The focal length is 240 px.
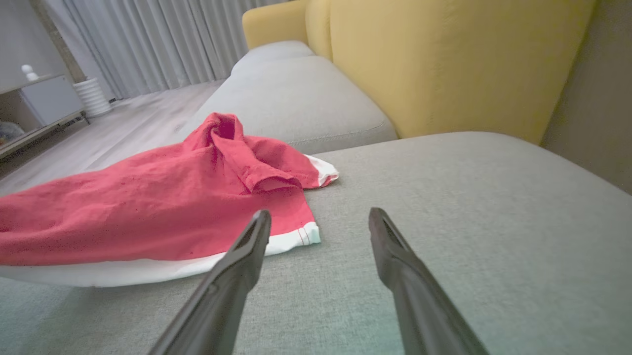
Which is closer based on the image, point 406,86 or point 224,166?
point 224,166

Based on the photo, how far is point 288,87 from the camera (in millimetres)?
737

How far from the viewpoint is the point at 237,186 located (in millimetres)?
237

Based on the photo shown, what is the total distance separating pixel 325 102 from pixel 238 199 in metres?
0.458

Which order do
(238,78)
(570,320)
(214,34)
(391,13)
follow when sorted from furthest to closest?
1. (214,34)
2. (238,78)
3. (391,13)
4. (570,320)

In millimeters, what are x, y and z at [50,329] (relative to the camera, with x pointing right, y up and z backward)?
(-207, -103, -176)

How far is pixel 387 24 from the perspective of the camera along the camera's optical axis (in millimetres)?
548

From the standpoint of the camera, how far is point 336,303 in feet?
0.553

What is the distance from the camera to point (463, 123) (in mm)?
475

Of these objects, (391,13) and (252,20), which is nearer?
(391,13)

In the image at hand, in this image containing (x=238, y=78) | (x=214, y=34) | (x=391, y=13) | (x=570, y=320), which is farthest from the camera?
(x=214, y=34)

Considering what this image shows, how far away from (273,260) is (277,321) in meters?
0.051

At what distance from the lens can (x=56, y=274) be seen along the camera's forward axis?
0.165 meters

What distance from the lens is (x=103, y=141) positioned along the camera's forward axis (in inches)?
71.40

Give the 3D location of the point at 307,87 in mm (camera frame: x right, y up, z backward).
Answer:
(-27, 328, -722)

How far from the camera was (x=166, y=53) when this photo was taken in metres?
2.946

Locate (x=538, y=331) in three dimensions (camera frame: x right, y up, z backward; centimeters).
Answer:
(13.5, -8.1, -14.1)

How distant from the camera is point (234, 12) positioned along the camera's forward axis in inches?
110.83

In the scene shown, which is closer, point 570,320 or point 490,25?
point 570,320

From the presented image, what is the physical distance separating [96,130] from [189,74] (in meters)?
1.455

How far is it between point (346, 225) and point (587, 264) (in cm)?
18.3

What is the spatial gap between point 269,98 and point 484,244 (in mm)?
617

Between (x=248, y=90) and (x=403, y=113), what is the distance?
499 millimetres
